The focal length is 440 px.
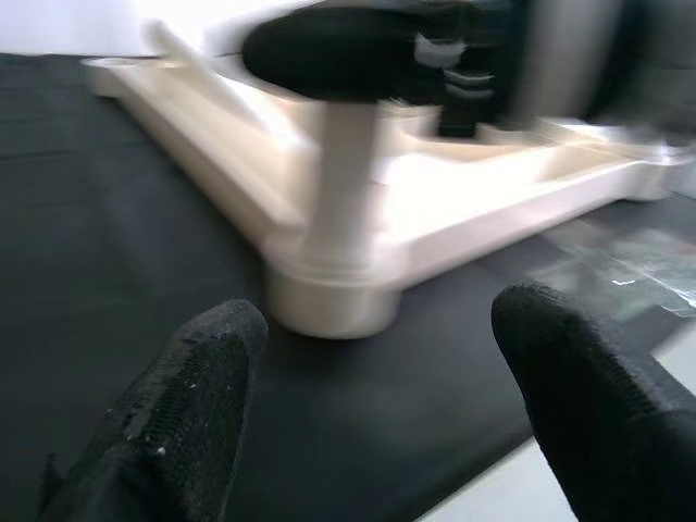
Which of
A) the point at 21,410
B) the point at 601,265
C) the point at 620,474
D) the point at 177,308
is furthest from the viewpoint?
the point at 601,265

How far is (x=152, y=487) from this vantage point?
5.7 centimetres

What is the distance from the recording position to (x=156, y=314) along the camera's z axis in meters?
0.210

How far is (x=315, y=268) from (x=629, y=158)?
33.4 centimetres

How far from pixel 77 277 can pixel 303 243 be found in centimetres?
12.7

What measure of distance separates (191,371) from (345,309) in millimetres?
133

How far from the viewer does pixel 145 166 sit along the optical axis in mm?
340

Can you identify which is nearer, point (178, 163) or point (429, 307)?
point (429, 307)

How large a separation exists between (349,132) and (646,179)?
36.2 cm

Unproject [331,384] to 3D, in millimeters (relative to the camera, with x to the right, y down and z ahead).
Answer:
(-9, 53, 191)

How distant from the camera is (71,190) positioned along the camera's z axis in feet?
0.983

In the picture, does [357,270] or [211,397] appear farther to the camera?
[357,270]

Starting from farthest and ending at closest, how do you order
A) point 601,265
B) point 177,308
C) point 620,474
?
point 601,265 → point 177,308 → point 620,474

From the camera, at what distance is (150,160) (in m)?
0.350

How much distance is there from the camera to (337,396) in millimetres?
187

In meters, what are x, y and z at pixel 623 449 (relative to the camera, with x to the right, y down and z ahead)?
(0.037, 0.026, 0.061)

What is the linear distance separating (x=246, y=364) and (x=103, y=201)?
0.255 metres

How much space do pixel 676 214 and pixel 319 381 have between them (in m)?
0.396

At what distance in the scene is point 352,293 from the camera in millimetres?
195

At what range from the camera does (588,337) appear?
0.234ft

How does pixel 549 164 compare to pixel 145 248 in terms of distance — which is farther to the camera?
pixel 549 164

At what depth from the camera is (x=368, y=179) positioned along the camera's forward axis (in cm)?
17.0

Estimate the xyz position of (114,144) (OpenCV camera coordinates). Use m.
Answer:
(-0.198, -0.097, 0.370)
